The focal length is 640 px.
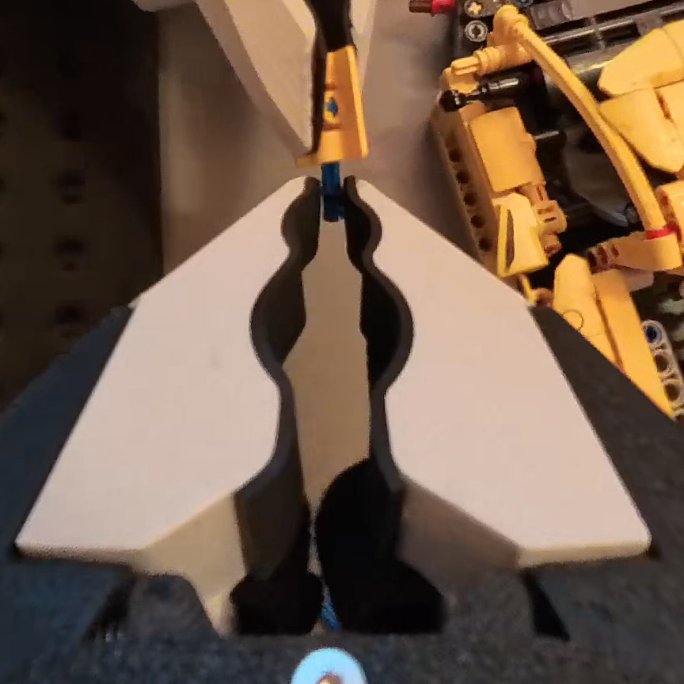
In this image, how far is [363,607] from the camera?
0.819 ft

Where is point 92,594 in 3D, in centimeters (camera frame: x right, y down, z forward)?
(-2.3, 2.3, 6.4)

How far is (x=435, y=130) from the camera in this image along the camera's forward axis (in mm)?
216

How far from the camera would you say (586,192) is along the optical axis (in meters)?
0.192

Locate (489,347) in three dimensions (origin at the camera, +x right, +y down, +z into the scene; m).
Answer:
(0.020, 0.000, 0.089)

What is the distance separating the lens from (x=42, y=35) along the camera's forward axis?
0.196 meters

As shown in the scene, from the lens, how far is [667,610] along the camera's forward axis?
63 mm

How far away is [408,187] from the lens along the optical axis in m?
0.219

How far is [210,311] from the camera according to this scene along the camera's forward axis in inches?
3.74

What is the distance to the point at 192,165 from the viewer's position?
21.8 centimetres

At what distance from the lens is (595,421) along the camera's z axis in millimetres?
79

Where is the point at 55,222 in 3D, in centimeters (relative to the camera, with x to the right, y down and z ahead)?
(-9.0, -3.9, 19.6)
